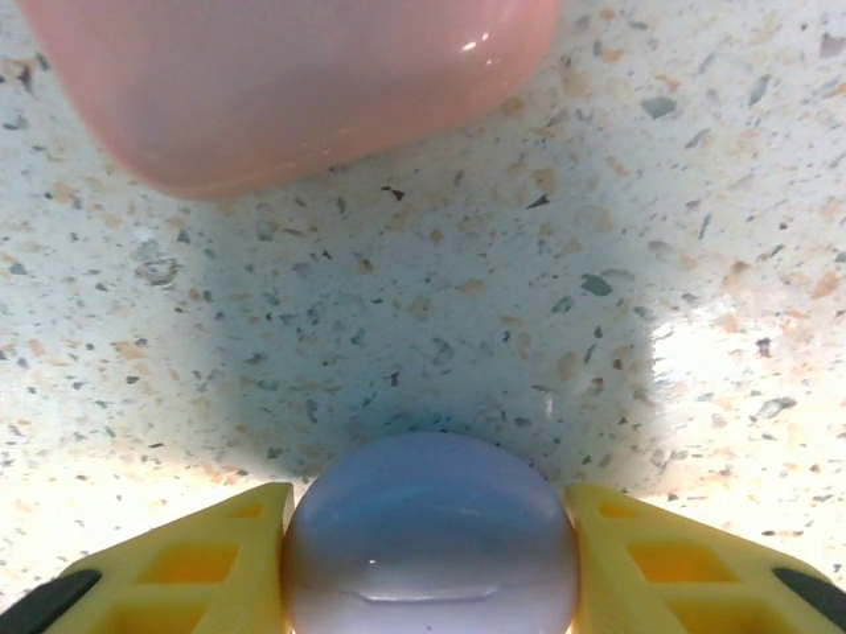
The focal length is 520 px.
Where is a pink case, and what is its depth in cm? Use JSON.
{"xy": [218, 98], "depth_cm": 5.6}
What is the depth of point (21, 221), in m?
0.09
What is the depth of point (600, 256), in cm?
7.9
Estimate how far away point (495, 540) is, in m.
0.07
